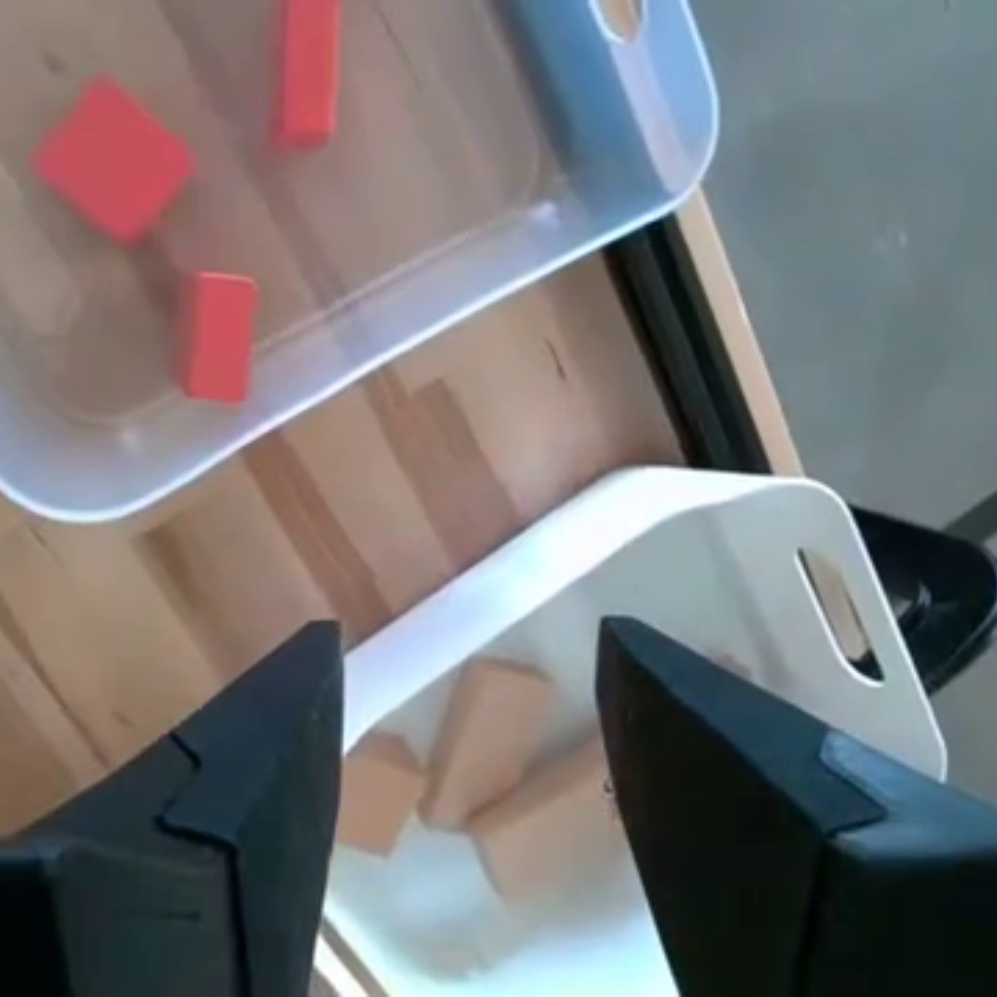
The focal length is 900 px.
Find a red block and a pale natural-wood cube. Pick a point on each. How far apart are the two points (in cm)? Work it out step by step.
Red block: pixel (112, 162), depth ≈ 23.1 cm
Pale natural-wood cube: pixel (505, 696), depth ≈ 32.1 cm
Offset in the image plane ≈ 19.3 cm
Depth offset = 32.1 − 23.1 = 9.0 cm
Straight-line distance = √(offset in the image plane² + depth offset²) = √(19.3² + 9.0²) = 21.3 cm
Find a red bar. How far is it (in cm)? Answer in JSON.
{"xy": [303, 106], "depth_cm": 24.3}
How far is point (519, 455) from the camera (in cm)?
31.8
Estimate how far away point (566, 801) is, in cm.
33.5
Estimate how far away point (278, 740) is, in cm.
7.4
